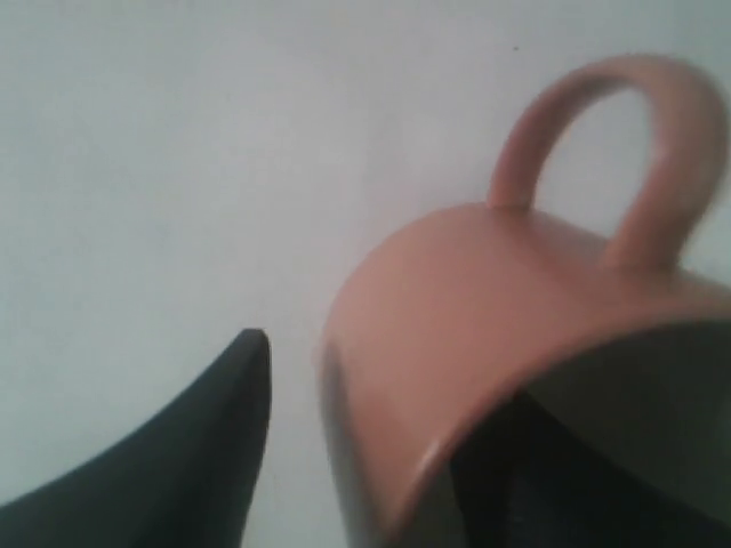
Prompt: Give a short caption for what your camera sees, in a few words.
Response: Pink mug close to dark gripper fingers

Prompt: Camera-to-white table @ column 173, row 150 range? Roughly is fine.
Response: 150 millimetres

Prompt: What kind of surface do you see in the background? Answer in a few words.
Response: A plain, pale grey-white surface

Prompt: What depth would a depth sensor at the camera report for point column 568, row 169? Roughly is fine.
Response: 169 millimetres

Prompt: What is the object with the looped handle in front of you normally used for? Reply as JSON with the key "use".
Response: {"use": "holding drinks"}

